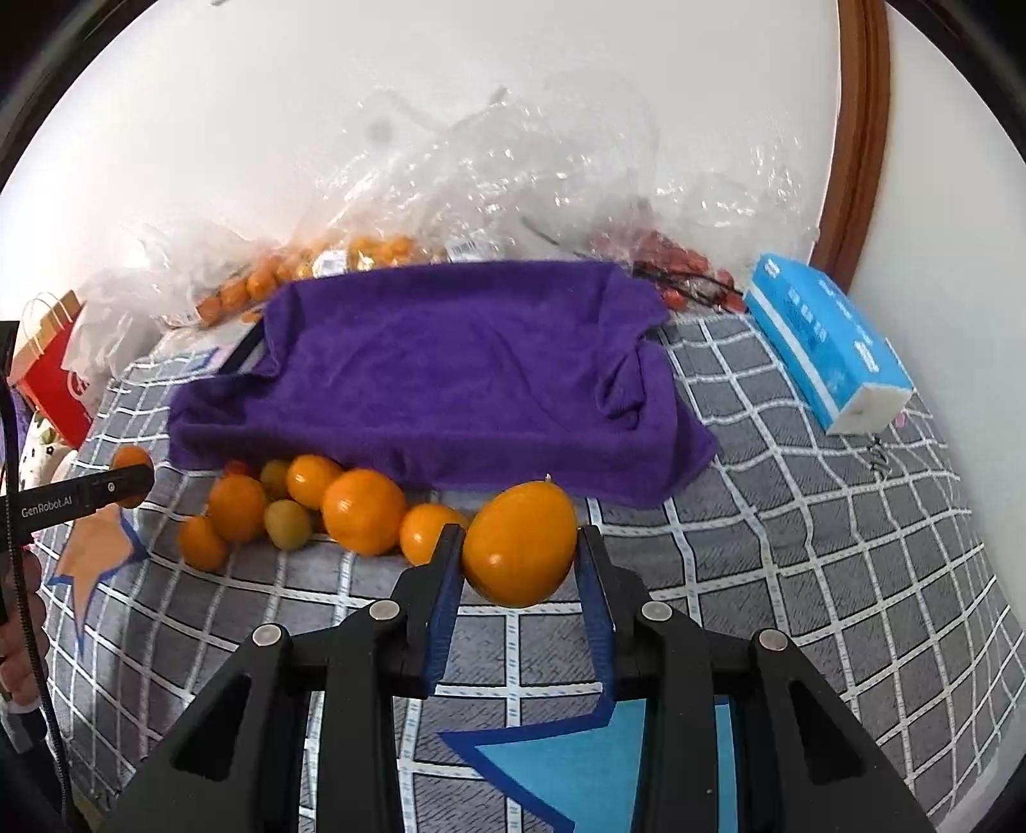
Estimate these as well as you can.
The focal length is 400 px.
Q1. Suppose the blue tissue pack at pixel (x=853, y=380) stays put and the egg-shaped orange fruit at pixel (x=365, y=507) gets nudged away from it. Seen from the camera, does the egg-shaped orange fruit at pixel (x=365, y=507) slide right or left? Answer in JSON.
A1. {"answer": "left"}

Q2. A crop window is centered on the blue tissue pack at pixel (x=853, y=380). To re-center it on the smooth egg-shaped yellow-orange fruit at pixel (x=521, y=542), which way should it slide, left or right? Answer in JSON.
A2. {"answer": "left"}

Q3. For the smooth egg-shaped yellow-orange fruit at pixel (x=521, y=542) and the blue tissue pack at pixel (x=853, y=380) to be equally far from the camera by moving only the blue tissue pack at pixel (x=853, y=380), should the blue tissue pack at pixel (x=853, y=380) go away from the camera or toward the camera? Answer in JSON.
A3. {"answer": "toward the camera"}

Q4. If a background remover erased everything farther away than the nearer of the egg-shaped orange fruit at pixel (x=365, y=507) and the smooth egg-shaped yellow-orange fruit at pixel (x=521, y=542), would the egg-shaped orange fruit at pixel (x=365, y=507) survive? Answer in JSON.
A4. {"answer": "no"}

